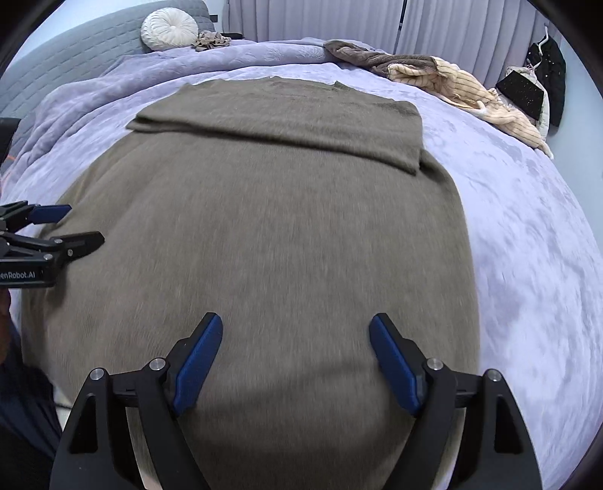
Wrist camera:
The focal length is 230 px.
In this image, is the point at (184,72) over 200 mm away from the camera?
yep
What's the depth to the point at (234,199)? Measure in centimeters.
That's 16.0 cm.
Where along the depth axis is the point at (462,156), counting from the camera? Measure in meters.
Depth: 0.239 m.
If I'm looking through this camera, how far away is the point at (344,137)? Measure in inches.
8.1 in.
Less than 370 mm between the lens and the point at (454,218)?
yep
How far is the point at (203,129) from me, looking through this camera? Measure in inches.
I'd say 8.8 in.
